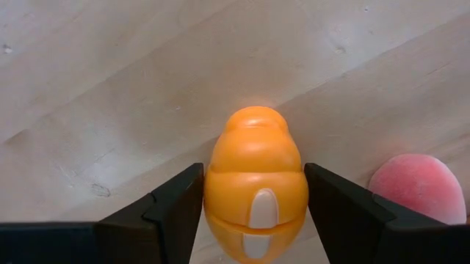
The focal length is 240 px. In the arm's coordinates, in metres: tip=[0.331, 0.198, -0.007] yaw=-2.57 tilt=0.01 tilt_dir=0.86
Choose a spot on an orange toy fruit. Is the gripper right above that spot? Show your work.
Orange toy fruit: at (255, 183)
Spot straight below the gripper: (258, 175)
Gap right in the picture ≈ -0.003 m
Gap up in the picture ≈ 0.010 m, ignoring height (the point only appears below the landing spot because of the viewpoint)
Picture right, in the arm's axes = (cos(yaw), sin(yaw)) = (cos(-2.57), sin(-2.57)) = (-0.841, -0.541)
Picture up, in the arm's axes = (-sin(yaw), cos(yaw)) = (0.541, -0.841)
Move = gap right · picture right + gap up · picture up = -0.003 · (-0.841, -0.541) + 0.010 · (0.541, -0.841) = (0.008, -0.007) m
Target = tip + move = (0.331, 0.198) + (0.008, -0.007) = (0.339, 0.191) m
Length of the move = √(0.008² + (-0.007)²) = 0.011 m
Lined up (within 0.02 m)? 0.011 < 0.02, so yes
